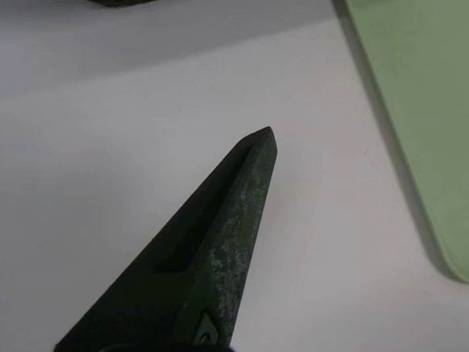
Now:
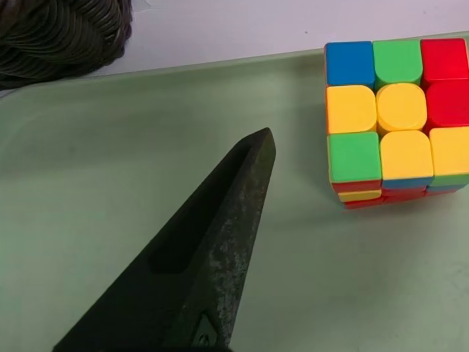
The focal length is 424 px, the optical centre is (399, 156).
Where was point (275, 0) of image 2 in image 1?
out of view
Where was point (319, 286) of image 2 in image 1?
out of view
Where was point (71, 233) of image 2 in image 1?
[406, 32]
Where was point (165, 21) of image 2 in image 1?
out of view
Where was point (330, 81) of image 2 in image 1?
out of view
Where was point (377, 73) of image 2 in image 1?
out of view
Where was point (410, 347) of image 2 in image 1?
out of view
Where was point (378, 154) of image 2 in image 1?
out of view
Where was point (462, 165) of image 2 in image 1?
out of view
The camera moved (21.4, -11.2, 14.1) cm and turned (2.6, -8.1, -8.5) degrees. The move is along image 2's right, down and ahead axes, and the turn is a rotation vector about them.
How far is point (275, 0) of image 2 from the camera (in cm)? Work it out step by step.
In image 1: out of view, so can't triangulate
Depth ≈ 23.2 cm
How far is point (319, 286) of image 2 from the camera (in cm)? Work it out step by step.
In image 1: out of view, so can't triangulate
Depth ≈ 19.1 cm
